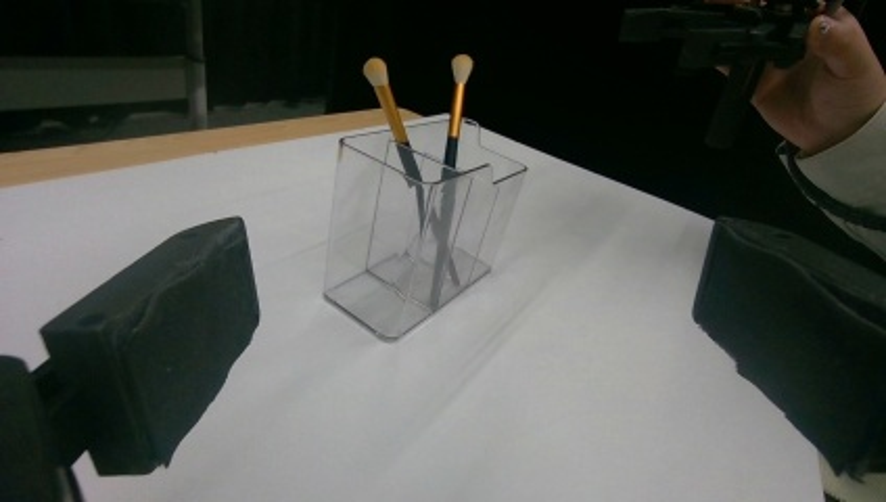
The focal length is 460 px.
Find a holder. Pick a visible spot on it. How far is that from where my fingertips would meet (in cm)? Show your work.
Where the fingertips would meet: pixel (483, 259), depth ~ 11.2 cm
Holder: pixel (423, 212), depth ~ 22.1 cm
Ahead = object depth - fingertip depth = 22.1 - 11.2 = 10.9 cm
Right of the fingertips ~ -2.0 cm
Down from the fingertips ~ -2.1 cm
Straight-line distance = sqrt(ahead**2 + right**2 + down**2) = sqrt(10.9**2 + (-2.0)**2 + (-2.1)**2) = 11.3 cm
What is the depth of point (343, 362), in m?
0.24
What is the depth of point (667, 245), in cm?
48.2
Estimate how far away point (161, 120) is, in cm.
200.7
